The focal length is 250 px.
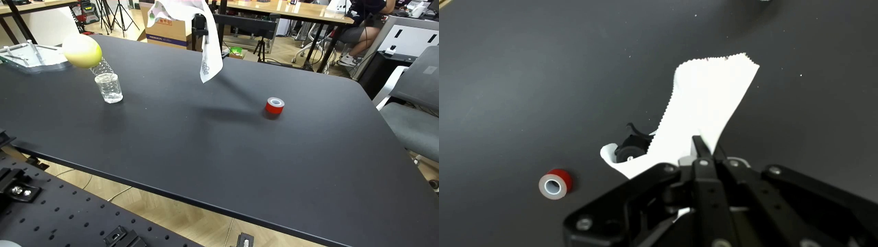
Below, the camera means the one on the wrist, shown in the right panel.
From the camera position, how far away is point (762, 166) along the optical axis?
1.487 ft

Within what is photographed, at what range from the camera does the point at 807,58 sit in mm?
400

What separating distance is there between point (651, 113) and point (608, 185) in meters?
0.17

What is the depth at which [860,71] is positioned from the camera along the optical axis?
1.318 feet

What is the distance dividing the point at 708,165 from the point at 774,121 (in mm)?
348

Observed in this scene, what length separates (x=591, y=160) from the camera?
467 mm

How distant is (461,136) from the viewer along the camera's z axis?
46.8 cm

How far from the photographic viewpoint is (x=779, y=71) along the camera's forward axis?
1.335ft

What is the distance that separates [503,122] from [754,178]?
18.73 inches

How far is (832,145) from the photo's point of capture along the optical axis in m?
0.44

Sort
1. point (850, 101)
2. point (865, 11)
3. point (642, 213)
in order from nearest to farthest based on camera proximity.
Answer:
point (642, 213) → point (865, 11) → point (850, 101)

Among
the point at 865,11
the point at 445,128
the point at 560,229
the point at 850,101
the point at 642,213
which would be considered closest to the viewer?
the point at 560,229

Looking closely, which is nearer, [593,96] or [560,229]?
[560,229]

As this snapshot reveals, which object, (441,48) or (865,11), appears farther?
(441,48)

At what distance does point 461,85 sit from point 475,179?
0.600 feet

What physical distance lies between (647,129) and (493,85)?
0.28 meters

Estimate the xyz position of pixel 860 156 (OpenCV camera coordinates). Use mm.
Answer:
(350, 55, 440)

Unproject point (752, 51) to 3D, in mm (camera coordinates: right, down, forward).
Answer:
(148, -116, 401)

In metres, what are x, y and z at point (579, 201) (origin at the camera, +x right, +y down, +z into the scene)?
(-0.156, 0.150, 0.492)

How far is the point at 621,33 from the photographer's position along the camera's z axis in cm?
40.4

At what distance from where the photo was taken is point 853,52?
15.53 inches

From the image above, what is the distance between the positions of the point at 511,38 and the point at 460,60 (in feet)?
0.34
